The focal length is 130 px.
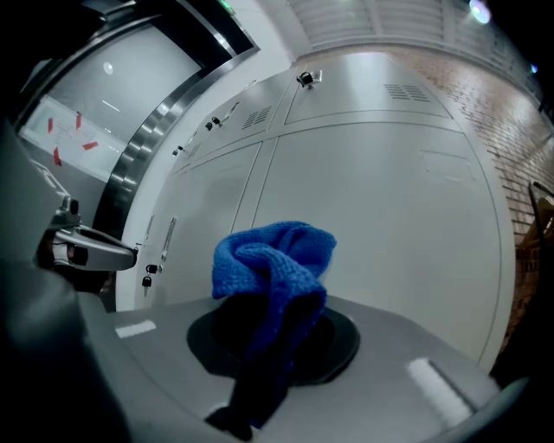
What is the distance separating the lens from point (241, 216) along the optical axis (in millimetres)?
161

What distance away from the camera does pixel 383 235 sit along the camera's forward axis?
0.09 m

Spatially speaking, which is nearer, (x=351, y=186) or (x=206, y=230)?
(x=351, y=186)

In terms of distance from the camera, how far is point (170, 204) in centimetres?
33.3

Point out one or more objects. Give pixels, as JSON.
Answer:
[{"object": "cloth", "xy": [273, 264]}]

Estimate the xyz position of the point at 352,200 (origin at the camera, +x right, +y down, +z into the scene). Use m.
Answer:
(0.066, -0.019, 0.105)

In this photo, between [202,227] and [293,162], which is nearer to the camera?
[293,162]

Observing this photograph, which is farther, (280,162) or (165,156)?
(165,156)

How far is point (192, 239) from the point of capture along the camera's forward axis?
20.3 centimetres

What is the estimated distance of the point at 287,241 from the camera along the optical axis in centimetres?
9.4

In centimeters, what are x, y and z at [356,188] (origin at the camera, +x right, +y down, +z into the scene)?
(7.1, -3.0, 10.6)

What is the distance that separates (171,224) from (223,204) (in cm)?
20.5

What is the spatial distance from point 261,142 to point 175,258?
273 millimetres

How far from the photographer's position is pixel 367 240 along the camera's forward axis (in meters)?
0.09

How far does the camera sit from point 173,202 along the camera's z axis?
31.8 centimetres

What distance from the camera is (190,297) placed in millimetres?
164

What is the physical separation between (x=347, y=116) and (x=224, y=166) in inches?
8.62

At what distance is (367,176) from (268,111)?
25.8 cm
